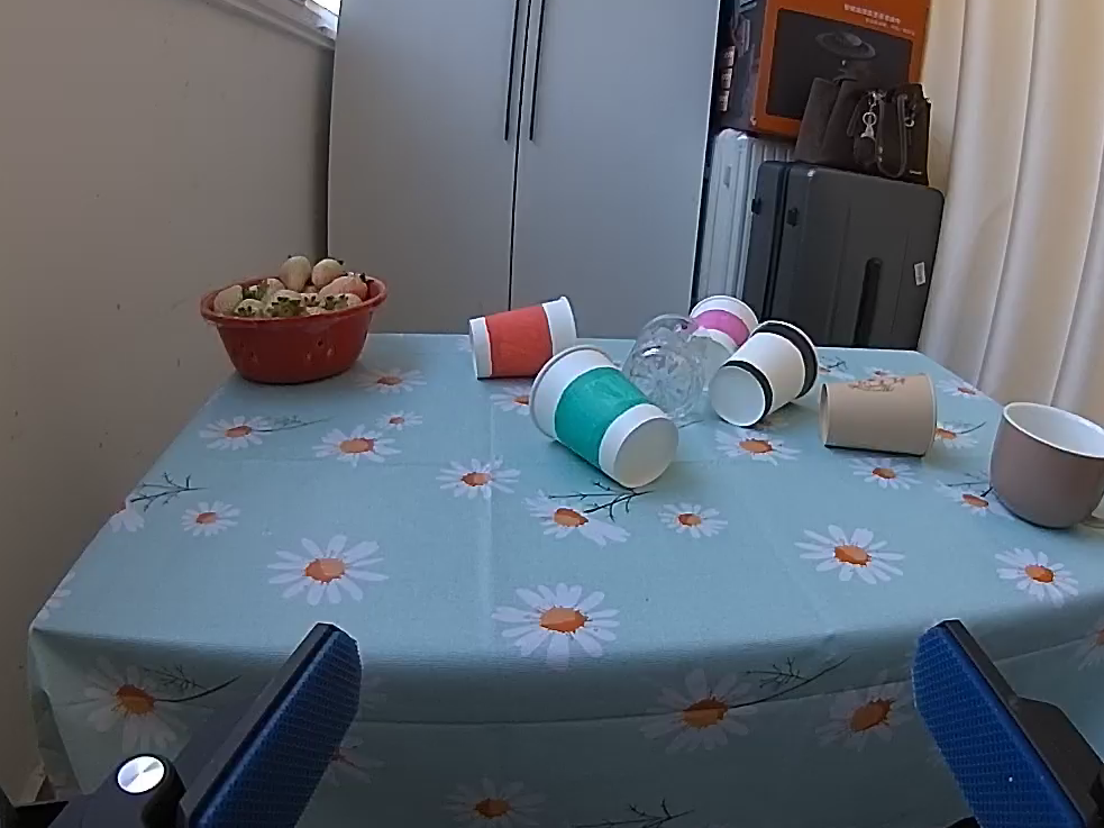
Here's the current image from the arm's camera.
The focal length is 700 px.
Prompt: Pushing the beige paper cup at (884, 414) over toward the taupe mug: left or right, camera view?
Response: right

Prompt: When the taupe mug is spotted before the beige paper cup during a straight side-to-side glance across the photo, toward which side, left or right, is the glance moving?
Response: left

